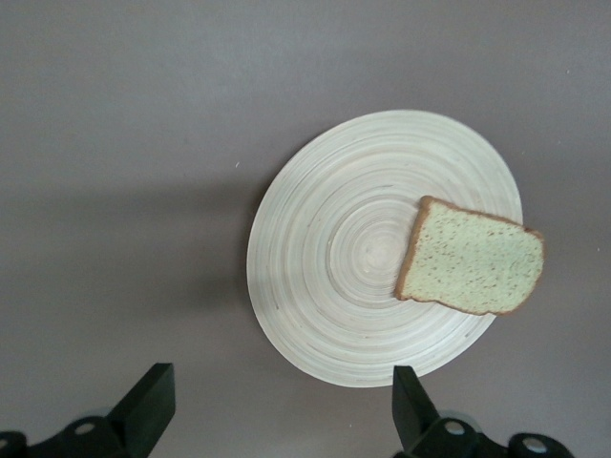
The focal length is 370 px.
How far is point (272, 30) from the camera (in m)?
0.33
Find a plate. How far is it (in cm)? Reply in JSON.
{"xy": [336, 214], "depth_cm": 37.5}
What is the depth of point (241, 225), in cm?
37.1
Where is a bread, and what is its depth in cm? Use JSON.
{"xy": [474, 262], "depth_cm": 38.8}
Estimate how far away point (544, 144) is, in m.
0.42
